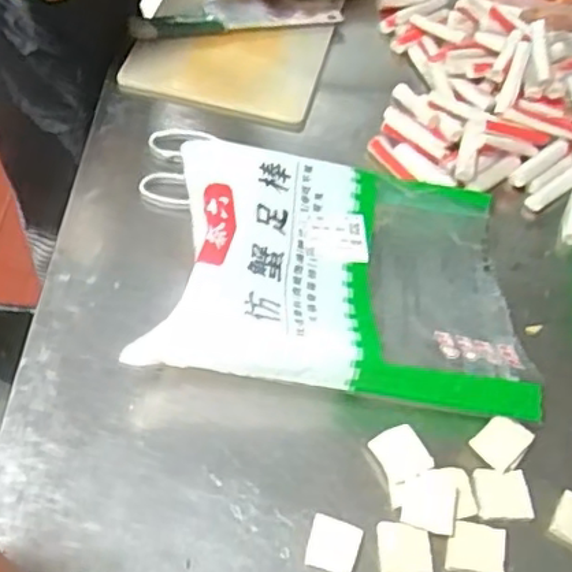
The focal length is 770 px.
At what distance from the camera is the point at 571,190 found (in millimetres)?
911

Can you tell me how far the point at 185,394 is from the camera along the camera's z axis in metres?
0.718

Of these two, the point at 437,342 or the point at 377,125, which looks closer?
the point at 437,342

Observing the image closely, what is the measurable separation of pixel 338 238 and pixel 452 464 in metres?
0.241

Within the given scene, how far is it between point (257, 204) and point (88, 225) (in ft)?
0.723

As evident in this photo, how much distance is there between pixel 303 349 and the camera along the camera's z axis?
0.677 metres

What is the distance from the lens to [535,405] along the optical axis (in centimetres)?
70.0

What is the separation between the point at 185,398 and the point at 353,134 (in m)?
0.407

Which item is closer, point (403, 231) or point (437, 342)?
point (437, 342)

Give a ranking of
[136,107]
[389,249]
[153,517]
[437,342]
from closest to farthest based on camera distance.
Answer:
1. [153,517]
2. [437,342]
3. [389,249]
4. [136,107]

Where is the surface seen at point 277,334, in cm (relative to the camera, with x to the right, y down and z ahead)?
(-0.8, 4.3, 68.1)

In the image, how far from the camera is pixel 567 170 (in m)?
0.919

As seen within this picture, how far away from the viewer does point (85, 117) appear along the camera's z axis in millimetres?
1003

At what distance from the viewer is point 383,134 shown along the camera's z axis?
945 millimetres

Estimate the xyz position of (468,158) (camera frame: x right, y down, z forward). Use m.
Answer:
(0.212, -0.148, 0.913)

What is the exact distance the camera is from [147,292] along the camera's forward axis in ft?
2.556

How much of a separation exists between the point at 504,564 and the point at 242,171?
42.5 centimetres

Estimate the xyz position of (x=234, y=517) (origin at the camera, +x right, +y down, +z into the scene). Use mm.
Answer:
(-44, 199, 647)

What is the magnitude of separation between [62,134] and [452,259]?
547mm

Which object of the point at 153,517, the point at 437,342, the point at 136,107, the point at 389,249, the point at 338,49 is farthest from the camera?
the point at 338,49

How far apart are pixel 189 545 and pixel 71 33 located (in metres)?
0.655

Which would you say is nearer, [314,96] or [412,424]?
[412,424]

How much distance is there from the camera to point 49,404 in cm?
68.8
